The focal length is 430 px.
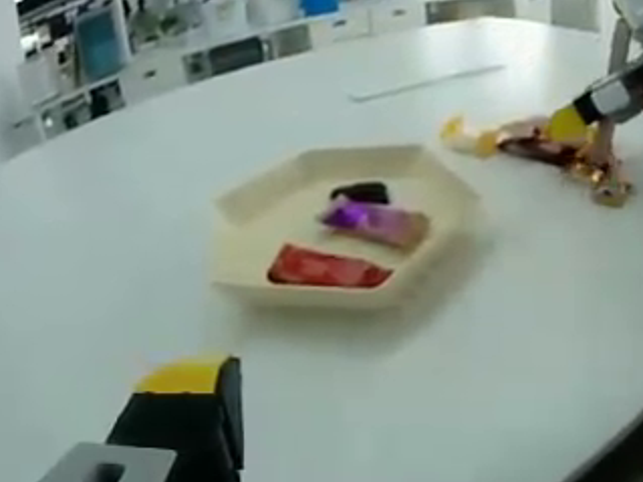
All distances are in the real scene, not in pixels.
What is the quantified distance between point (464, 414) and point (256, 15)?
102.90 inches

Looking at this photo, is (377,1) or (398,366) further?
(377,1)

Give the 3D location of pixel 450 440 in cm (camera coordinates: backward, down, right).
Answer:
(-17.8, 9.5, 5.3)

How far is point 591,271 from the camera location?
23.3 cm

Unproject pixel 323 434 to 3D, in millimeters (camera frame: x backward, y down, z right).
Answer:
(-200, 97, -5)

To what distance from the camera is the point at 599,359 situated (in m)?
0.182

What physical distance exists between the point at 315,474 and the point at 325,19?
250.7cm

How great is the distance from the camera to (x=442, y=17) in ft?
9.557

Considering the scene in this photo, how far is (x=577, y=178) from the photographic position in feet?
1.049

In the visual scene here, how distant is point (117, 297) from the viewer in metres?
0.338

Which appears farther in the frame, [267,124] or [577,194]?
[267,124]

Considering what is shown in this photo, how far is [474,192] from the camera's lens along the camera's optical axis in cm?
29.2

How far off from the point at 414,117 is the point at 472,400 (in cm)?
41.5

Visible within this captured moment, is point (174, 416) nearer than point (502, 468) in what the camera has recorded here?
Yes

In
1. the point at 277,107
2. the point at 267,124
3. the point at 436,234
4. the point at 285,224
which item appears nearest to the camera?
the point at 436,234

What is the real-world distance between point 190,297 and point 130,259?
111 mm

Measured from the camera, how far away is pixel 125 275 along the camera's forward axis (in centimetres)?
36.4

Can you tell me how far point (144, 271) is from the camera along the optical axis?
36.2cm

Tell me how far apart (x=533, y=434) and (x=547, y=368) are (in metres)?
0.041

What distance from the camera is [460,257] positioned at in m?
0.282

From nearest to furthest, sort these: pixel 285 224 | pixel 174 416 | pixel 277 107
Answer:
pixel 174 416, pixel 285 224, pixel 277 107

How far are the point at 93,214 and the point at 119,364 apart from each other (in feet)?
0.969

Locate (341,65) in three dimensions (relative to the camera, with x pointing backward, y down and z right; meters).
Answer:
(-0.889, -0.383, 0.031)
